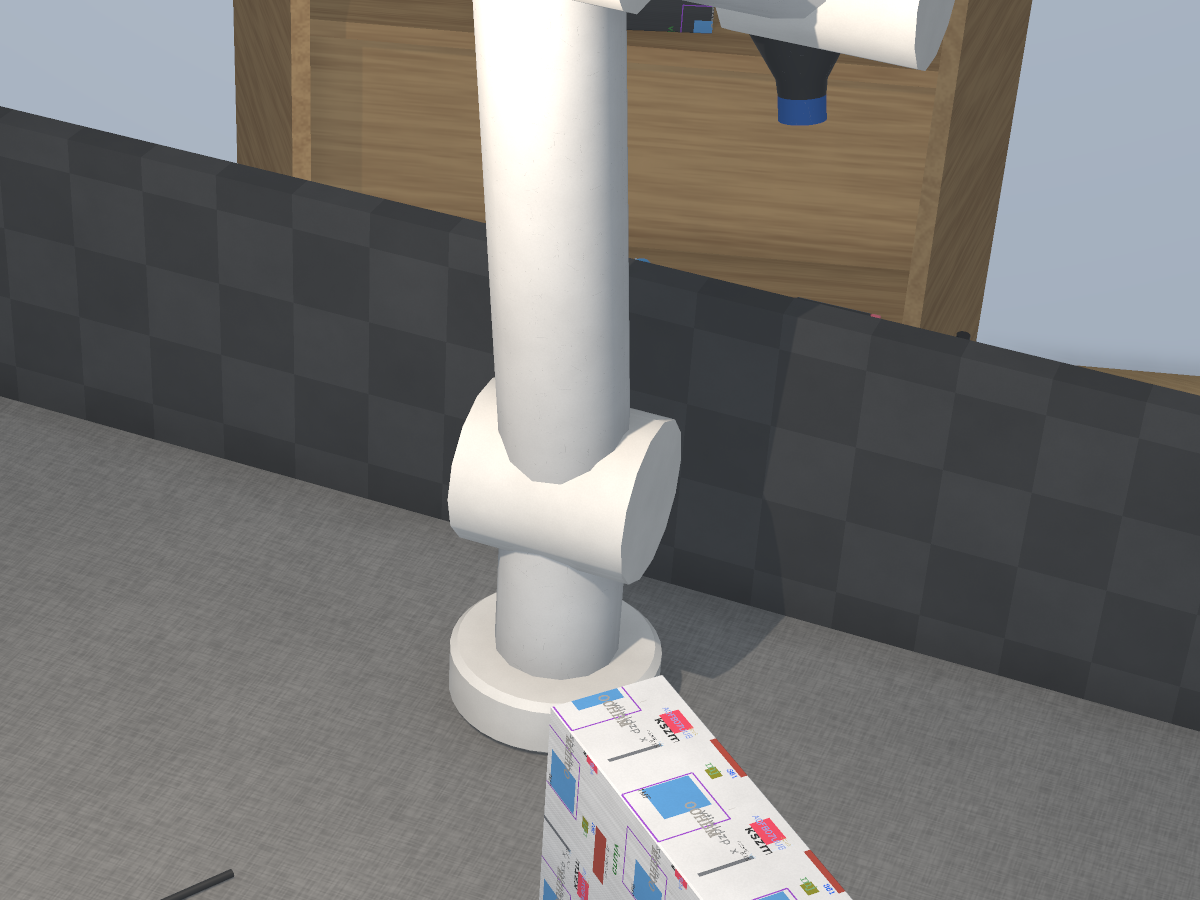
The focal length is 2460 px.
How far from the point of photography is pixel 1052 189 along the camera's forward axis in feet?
10.998

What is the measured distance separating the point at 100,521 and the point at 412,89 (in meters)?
0.961

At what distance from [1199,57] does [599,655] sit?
84.44 inches

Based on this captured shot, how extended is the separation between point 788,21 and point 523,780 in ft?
1.426

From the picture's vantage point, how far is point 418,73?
2.355 metres

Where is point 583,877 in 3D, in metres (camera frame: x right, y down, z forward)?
(-0.008, 0.195, 1.119)

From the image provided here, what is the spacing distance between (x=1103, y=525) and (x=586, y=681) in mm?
295

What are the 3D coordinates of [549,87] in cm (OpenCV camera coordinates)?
(-2.2, -16.1, 109.0)

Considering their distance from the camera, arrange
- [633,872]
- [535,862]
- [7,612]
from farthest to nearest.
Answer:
[7,612], [535,862], [633,872]

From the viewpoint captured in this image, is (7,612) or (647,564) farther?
(7,612)

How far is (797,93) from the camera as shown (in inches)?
58.63

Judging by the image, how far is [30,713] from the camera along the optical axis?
1.342 metres

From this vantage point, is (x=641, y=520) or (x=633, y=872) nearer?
(x=633, y=872)

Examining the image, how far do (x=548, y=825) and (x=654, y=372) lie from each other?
345 mm

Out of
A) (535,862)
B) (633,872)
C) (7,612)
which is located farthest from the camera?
(7,612)

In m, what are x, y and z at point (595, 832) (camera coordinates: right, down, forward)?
(-0.002, 0.171, 1.095)

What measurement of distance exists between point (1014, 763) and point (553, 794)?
1.104ft

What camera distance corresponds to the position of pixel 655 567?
1.474 meters

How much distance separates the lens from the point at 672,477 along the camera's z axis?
132.1 centimetres

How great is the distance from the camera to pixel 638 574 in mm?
1304

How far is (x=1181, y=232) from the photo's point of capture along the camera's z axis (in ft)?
11.068

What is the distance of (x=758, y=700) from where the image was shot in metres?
1.388
